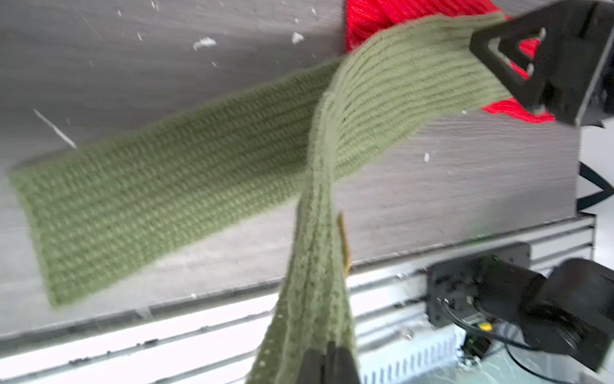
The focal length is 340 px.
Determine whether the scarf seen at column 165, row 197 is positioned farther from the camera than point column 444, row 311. no
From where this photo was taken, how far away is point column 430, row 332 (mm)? 405 millimetres
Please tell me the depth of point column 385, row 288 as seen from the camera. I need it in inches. 14.4 inches
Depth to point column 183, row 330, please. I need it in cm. 26.5 centimetres
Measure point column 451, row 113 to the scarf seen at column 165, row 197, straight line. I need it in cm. 31.0 centimetres
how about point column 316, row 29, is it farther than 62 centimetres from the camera no
